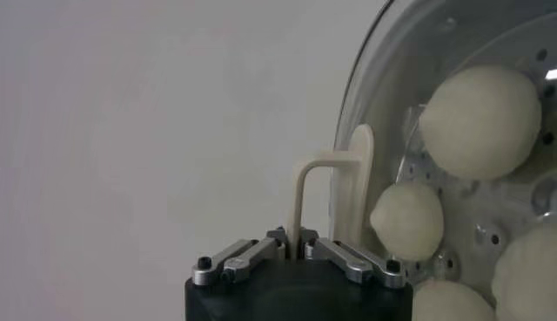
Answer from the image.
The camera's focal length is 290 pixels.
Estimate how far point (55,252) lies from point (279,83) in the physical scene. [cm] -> 47.4
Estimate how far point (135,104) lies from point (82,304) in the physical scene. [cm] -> 36.4
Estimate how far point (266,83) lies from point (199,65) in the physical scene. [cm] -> 11.0
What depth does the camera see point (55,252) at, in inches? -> 18.9
